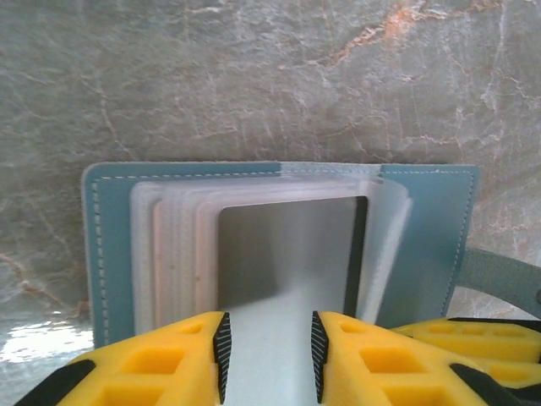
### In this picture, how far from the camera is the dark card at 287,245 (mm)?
117mm or so.

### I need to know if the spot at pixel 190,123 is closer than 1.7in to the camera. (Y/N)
N

